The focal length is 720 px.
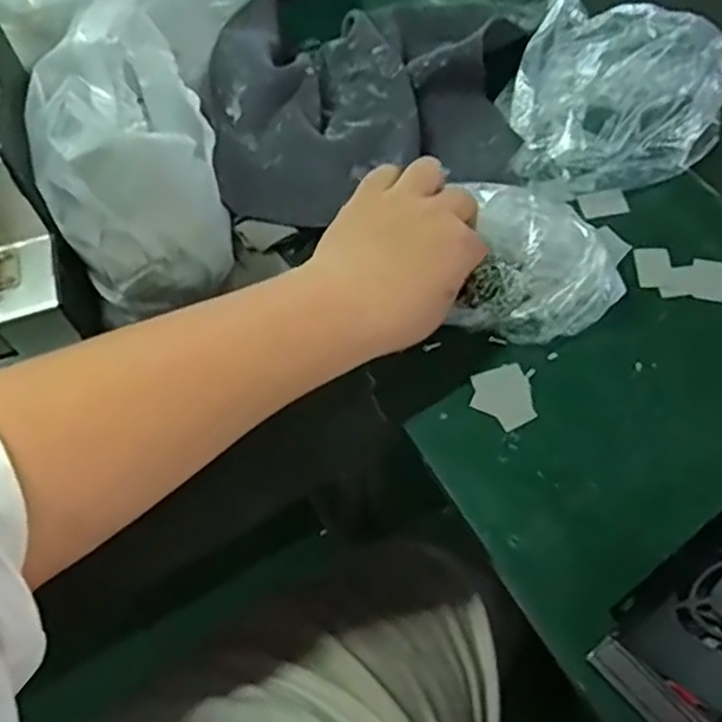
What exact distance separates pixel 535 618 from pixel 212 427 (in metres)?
0.202

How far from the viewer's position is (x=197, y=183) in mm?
422

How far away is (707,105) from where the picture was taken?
55.0 cm

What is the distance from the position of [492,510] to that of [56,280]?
0.286m

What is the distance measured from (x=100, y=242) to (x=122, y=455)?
0.485 feet

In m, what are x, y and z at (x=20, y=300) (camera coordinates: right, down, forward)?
(-0.194, -0.035, 0.407)

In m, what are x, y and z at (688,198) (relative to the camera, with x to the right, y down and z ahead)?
(0.235, -0.117, 0.527)

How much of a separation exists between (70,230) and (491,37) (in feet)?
1.247

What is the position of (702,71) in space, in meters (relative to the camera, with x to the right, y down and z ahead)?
(0.261, -0.222, 0.560)

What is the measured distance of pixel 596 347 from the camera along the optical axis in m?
0.469

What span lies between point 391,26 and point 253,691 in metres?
0.524

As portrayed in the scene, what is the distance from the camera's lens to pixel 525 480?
0.429m

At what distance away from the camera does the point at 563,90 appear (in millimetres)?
527

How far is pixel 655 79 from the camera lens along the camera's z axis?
20.55 inches

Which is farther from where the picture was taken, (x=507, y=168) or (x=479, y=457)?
(x=507, y=168)

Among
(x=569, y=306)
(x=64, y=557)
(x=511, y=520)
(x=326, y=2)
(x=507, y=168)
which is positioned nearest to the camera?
(x=64, y=557)

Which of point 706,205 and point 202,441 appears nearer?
point 202,441

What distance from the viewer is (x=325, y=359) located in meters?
0.377

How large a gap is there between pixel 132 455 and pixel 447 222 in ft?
0.671

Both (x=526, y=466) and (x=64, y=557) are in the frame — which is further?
(x=526, y=466)

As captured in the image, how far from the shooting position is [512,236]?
49.6cm

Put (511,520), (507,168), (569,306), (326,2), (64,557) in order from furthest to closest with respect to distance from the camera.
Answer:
(326,2), (507,168), (569,306), (511,520), (64,557)

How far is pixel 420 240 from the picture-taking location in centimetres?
37.5
